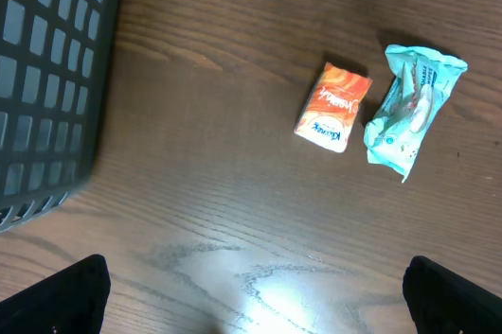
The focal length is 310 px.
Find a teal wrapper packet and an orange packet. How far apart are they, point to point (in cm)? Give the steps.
Teal wrapper packet: at (428, 70), depth ≈ 27.1 cm
Orange packet: at (325, 124), depth ≈ 28.6 cm
Gap across the image ≈ 10.0 cm
Depth gap = 28.6 − 27.1 = 1.5 cm
Straight-line distance = √(gap across the image² + depth gap²) = √(10.0² + 1.5²) = 10.1 cm
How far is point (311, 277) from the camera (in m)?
0.324
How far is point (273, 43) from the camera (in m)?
0.323
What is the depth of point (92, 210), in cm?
34.6
